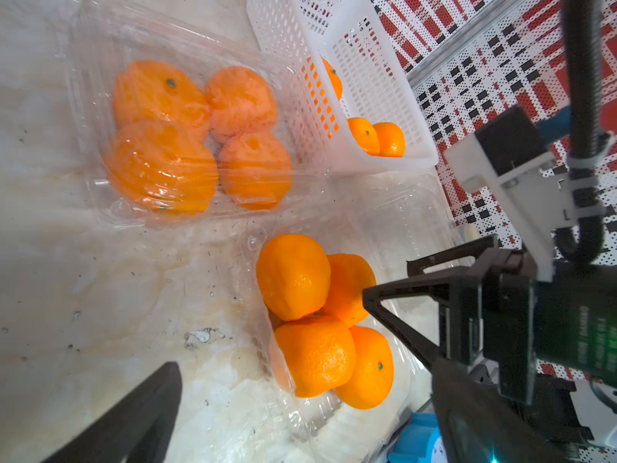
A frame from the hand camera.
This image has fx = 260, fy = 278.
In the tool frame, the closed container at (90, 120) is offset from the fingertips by 177 mm to the left, 66 mm up and 166 mm forward.
